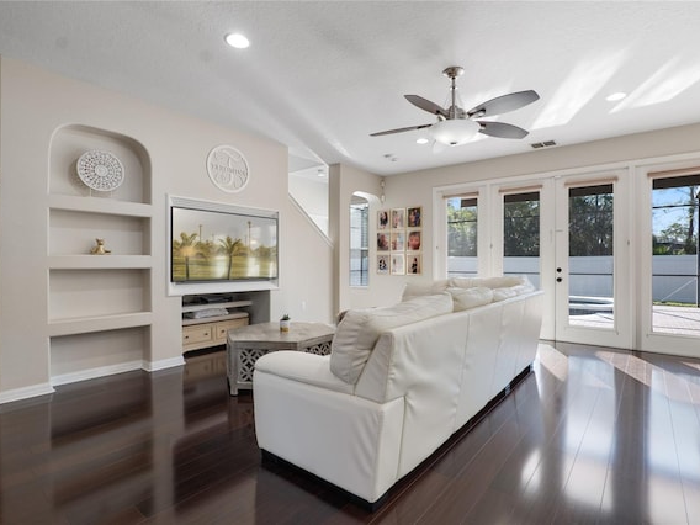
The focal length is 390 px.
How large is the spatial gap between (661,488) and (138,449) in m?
2.81

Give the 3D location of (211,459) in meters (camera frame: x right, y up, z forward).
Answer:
(-0.78, -1.11, 2.24)

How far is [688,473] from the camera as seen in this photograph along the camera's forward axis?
2.02m

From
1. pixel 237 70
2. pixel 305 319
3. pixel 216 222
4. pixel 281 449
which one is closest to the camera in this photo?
pixel 281 449

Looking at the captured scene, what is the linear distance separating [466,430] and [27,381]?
3.46 metres

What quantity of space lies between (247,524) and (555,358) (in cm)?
388

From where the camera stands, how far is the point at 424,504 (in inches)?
71.1

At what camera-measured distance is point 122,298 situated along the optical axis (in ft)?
13.3

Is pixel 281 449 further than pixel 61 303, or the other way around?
pixel 61 303

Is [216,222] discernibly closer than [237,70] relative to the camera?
No

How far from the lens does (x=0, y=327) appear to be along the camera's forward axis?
3.13 m

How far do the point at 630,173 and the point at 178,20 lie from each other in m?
5.13

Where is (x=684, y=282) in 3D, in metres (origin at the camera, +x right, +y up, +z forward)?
(3.92, -0.24, 4.53)

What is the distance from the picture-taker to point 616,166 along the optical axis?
16.1 ft

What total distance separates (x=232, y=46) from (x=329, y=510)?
3041 millimetres

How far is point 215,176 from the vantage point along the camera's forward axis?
462cm

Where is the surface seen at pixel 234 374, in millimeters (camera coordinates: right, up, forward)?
(-952, -924, 3279)

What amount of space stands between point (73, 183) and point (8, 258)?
2.95ft

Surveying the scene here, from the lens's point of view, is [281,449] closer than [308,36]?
Yes

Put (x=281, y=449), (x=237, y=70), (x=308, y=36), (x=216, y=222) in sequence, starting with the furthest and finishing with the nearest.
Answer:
(x=216, y=222) → (x=237, y=70) → (x=308, y=36) → (x=281, y=449)

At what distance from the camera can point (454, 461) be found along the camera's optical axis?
2.19m

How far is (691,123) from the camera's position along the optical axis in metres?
4.42

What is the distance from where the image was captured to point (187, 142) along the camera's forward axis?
4.36 m
